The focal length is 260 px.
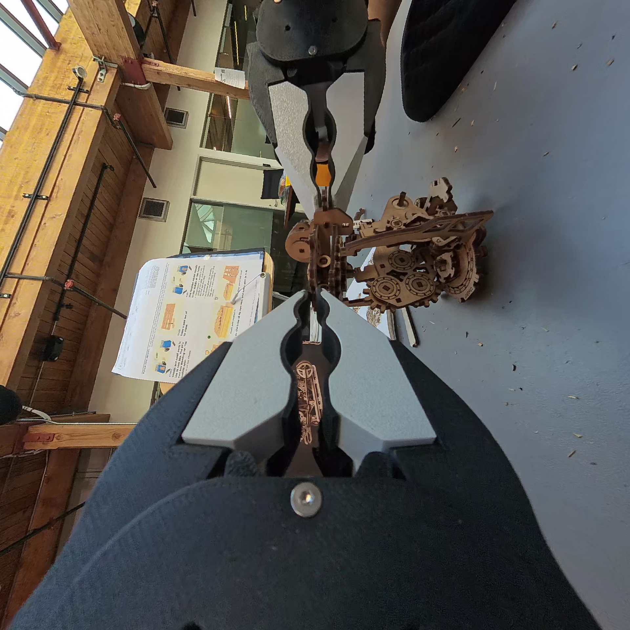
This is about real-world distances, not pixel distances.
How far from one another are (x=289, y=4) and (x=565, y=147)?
18.7 cm

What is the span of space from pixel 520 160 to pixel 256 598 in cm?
20.0

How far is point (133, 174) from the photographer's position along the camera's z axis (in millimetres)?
4627

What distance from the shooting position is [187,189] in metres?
4.804

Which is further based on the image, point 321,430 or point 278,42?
point 321,430

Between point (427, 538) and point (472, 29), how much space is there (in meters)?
0.261

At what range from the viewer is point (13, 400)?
217.9cm

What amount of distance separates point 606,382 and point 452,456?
0.088m

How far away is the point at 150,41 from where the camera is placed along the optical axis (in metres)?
4.473

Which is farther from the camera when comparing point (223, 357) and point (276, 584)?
point (223, 357)

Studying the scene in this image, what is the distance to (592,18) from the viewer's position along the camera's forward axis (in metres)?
0.112

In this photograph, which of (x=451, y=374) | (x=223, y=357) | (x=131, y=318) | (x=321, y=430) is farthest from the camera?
(x=131, y=318)

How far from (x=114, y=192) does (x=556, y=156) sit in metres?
5.619

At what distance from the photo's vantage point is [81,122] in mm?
3315

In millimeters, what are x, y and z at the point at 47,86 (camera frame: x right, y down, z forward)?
(-3433, -2929, 3387)

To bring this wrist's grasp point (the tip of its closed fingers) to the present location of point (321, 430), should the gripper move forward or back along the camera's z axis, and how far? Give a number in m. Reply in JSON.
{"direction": "forward", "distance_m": 0.248}

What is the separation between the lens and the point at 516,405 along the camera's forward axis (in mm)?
134

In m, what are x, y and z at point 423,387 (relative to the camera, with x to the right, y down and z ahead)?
(0.032, 0.021, 0.077)

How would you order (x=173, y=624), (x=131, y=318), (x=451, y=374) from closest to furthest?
(x=173, y=624) → (x=451, y=374) → (x=131, y=318)

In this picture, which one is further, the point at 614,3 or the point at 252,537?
the point at 614,3

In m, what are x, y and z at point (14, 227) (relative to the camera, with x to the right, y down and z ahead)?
(-3.189, -0.926, 2.809)

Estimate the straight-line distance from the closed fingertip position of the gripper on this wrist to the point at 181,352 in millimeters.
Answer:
512

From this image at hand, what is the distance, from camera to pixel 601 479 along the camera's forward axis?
0.099 meters

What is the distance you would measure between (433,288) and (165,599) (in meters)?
0.171

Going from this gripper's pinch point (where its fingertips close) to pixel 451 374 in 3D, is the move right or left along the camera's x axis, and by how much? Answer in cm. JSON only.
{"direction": "right", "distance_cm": 9.4}

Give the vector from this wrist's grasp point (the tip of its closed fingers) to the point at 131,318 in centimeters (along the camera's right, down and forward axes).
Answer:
(-45.2, 2.3, 49.9)

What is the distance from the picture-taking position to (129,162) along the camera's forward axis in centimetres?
458.7
